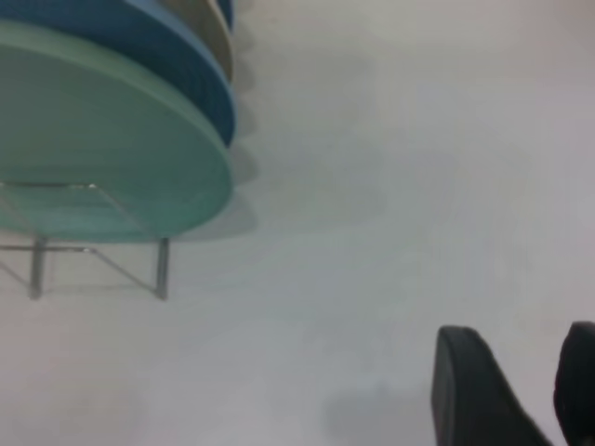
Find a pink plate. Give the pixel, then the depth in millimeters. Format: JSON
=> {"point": null, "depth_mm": null}
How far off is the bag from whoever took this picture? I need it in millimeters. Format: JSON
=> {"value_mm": null}
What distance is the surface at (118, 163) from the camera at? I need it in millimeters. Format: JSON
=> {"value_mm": 320}
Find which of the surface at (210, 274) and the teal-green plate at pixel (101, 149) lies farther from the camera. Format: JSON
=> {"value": "surface at (210, 274)"}
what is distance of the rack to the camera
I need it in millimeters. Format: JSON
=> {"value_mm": 392}
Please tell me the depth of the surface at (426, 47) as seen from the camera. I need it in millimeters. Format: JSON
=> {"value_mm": 460}
